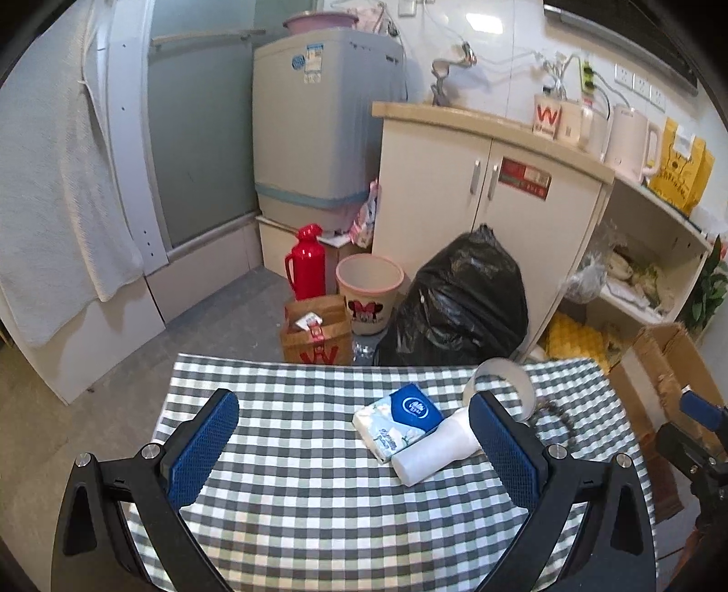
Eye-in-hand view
1. I'd like the distance from the camera to the spot at pixel (x=419, y=342). Give it in cm. Return JSON.
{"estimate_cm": 80.7}
2. Estimate how far from the lens the spot at pixel (x=316, y=138) is. Give it in cm. Return JSON.
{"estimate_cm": 79.8}
3. Along the viewing direction, how far away is the spot at pixel (x=230, y=269)? Give it in cm. Return JSON.
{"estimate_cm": 122.9}
4. Which one is more distant from the lens: the spot at pixel (x=535, y=403) or the spot at pixel (x=360, y=77)? Return JSON.
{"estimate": "spot at pixel (x=360, y=77)"}
